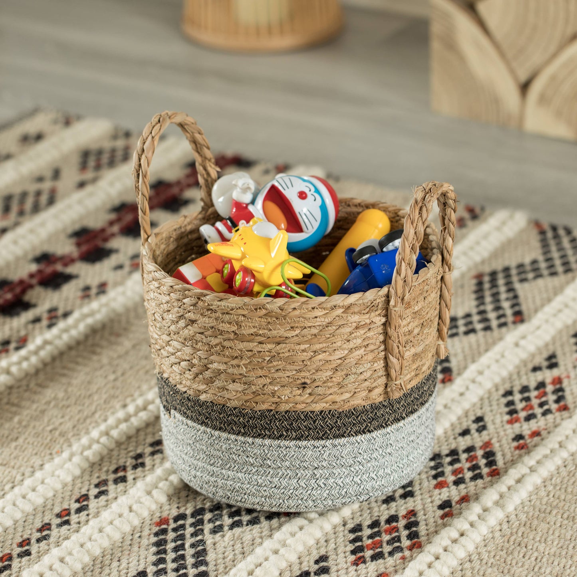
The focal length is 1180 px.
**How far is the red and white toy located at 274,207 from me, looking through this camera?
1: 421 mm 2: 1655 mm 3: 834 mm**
3

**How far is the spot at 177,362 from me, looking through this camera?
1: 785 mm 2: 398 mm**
1

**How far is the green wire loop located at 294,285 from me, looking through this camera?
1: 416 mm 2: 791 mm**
2

